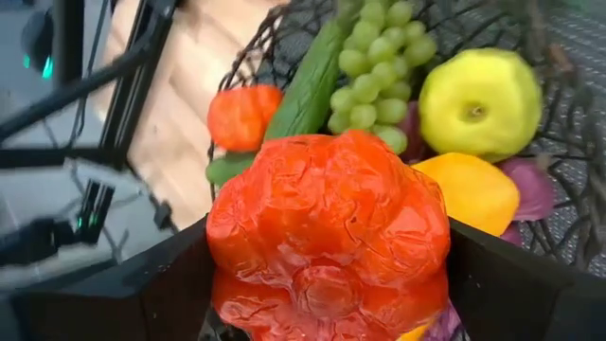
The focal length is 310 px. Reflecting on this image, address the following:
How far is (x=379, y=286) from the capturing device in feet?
0.27

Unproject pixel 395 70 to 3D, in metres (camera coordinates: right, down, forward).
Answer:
(0.064, -0.069, 0.204)

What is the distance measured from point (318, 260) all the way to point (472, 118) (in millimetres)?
152

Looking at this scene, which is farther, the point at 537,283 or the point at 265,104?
the point at 265,104

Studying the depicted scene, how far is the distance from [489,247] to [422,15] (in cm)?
20.6

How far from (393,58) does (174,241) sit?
0.18m

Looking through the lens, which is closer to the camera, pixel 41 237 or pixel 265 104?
pixel 265 104

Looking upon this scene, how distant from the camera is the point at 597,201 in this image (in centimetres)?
15.8

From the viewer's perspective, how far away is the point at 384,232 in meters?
0.08

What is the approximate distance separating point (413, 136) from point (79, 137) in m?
0.61

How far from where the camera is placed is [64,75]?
0.64 metres

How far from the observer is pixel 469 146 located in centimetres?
18.6

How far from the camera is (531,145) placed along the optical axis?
192mm

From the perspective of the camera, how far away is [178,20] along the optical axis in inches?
19.73

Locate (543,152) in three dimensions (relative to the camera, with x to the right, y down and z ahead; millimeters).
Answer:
(153, -13, 191)

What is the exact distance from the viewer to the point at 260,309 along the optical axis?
8.8 cm

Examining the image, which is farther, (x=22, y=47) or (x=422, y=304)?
(x=22, y=47)

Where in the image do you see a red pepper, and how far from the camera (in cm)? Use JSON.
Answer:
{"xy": [326, 232], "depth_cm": 7.6}
